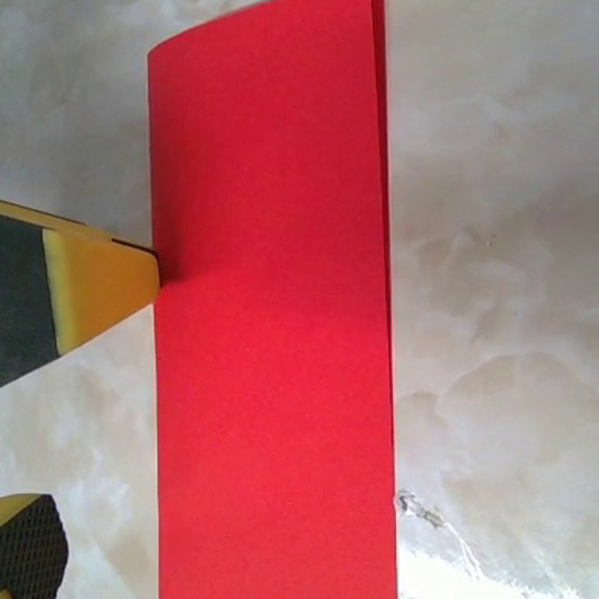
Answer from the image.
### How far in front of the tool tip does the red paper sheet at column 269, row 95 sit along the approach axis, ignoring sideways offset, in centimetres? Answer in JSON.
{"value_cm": 13.5}

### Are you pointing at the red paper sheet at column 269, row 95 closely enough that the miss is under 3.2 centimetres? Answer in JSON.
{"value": false}

